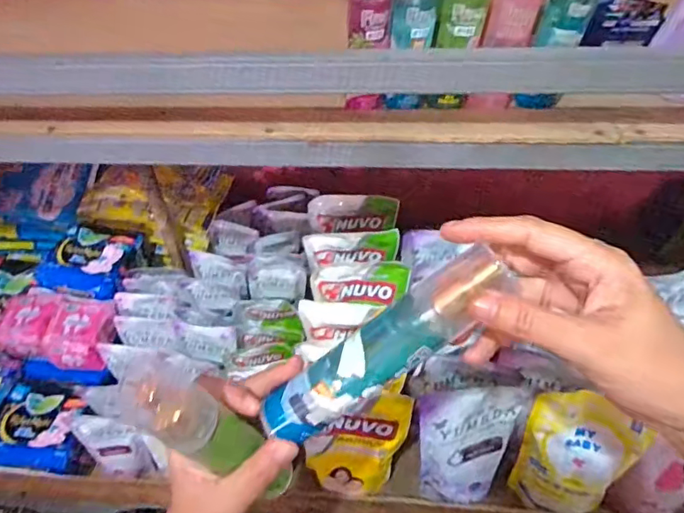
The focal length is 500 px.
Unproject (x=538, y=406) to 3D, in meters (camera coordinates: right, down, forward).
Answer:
(0.209, 0.161, 0.584)

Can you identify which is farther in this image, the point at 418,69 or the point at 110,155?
the point at 110,155

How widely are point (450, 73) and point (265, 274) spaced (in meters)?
0.430

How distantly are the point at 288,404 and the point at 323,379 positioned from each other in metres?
0.028

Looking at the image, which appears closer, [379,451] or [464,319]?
[464,319]

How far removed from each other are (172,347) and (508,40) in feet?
1.786

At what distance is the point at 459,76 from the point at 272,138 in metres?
0.165

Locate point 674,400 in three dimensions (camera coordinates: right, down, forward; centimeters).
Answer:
(14.8, 6.4, 25.0)

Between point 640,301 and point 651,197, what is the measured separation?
72.5 centimetres

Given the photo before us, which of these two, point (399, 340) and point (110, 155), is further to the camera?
point (110, 155)

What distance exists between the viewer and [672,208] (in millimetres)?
859

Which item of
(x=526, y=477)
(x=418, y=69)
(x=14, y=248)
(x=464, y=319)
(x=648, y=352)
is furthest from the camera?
(x=14, y=248)

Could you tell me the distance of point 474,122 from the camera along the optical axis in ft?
1.613

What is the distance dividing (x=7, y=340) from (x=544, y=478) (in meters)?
0.692

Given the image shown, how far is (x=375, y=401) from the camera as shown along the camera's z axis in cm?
54.9

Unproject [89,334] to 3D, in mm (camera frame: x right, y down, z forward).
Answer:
(-343, 105, 655)

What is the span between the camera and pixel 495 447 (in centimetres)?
61.4

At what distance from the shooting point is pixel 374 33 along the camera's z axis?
41.8 cm

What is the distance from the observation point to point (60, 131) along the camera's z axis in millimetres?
447

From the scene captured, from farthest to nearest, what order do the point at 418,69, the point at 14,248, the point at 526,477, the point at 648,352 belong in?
the point at 14,248 → the point at 526,477 → the point at 418,69 → the point at 648,352

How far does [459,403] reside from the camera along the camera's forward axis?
56.4cm

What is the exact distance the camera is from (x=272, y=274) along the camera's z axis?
74.4 centimetres

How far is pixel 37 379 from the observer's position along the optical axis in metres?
0.669
